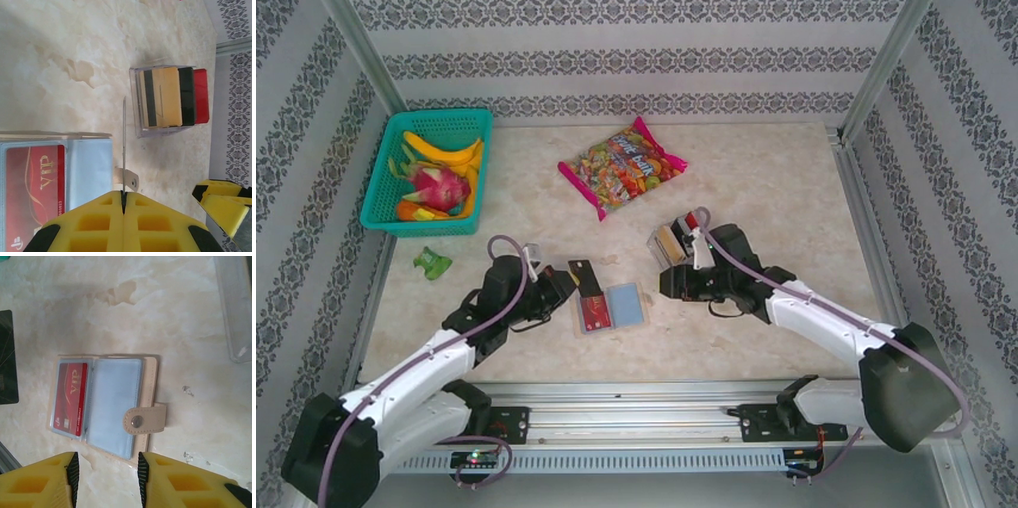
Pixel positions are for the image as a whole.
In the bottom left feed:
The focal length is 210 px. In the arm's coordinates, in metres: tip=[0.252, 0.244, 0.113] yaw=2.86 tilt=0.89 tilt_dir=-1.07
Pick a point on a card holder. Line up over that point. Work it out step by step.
Card holder: at (102, 405)
Spot straight below the gripper: (189, 439)
Error right in the image ≈ -0.089 m
Error up in the image ≈ 0.030 m
Image right, in the arm's axes = (cos(yaw), sin(yaw)) = (cos(2.86), sin(2.86)) = (-0.961, 0.278)
Image up, in the arm's axes = (-sin(yaw), cos(yaw)) = (-0.278, -0.961)
Move = error right · image right + error up · image up = -0.089 · (-0.961, 0.278) + 0.030 · (-0.278, -0.961) = (0.077, -0.054) m
New position = tip + move = (0.252, 0.244) + (0.077, -0.054) = (0.329, 0.190) m
Distance to move = √(0.077² + (-0.054)²) = 0.094 m
Lined up before moving (within 0.02 m)? 0.094 ≥ 0.02, so no
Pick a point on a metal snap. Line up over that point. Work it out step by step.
Metal snap: at (138, 421)
Spot straight below the gripper: (189, 439)
Error right in the image ≈ -0.029 m
Error up in the image ≈ 0.015 m
Image right, in the arm's axes = (cos(yaw), sin(yaw)) = (cos(2.86), sin(2.86)) = (-0.961, 0.278)
Image up, in the arm's axes = (-sin(yaw), cos(yaw)) = (-0.278, -0.961)
Move = error right · image right + error up · image up = -0.029 · (-0.961, 0.278) + 0.015 · (-0.278, -0.961) = (0.024, -0.022) m
New position = tip + move = (0.252, 0.244) + (0.024, -0.022) = (0.276, 0.222) m
Distance to move = √(0.024² + (-0.022)²) = 0.033 m
Lined up before moving (within 0.02 m)? 0.033 ≥ 0.02, so no
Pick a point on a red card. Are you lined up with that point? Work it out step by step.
Red card: at (71, 398)
Spot straight below the gripper: (189, 439)
Error right in the image ≈ -0.138 m
Error up in the image ≈ 0.040 m
Image right, in the arm's axes = (cos(yaw), sin(yaw)) = (cos(2.86), sin(2.86)) = (-0.961, 0.278)
Image up, in the arm's axes = (-sin(yaw), cos(yaw)) = (-0.278, -0.961)
Move = error right · image right + error up · image up = -0.138 · (-0.961, 0.278) + 0.040 · (-0.278, -0.961) = (0.121, -0.077) m
New position = tip + move = (0.252, 0.244) + (0.121, -0.077) = (0.373, 0.167) m
Distance to move = √(0.121² + (-0.077)²) = 0.143 m
Lined up (within 0.02 m)? 0.143 ≥ 0.02, so no
